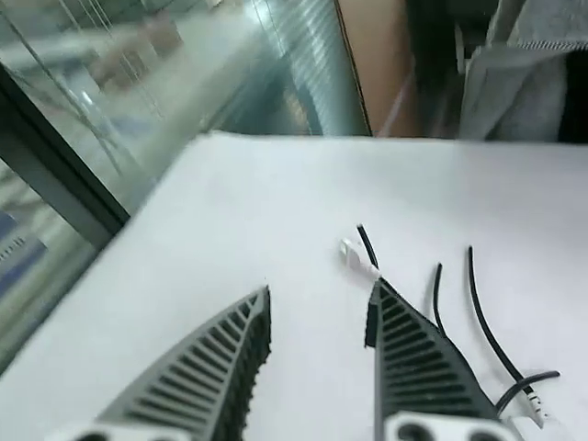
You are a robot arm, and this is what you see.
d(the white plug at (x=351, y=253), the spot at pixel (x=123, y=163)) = 39.7 cm
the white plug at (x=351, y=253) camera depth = 37.1 cm
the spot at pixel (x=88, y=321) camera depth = 41.0 cm
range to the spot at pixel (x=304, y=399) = 30.0 cm
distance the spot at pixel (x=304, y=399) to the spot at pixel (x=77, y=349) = 23.1 cm
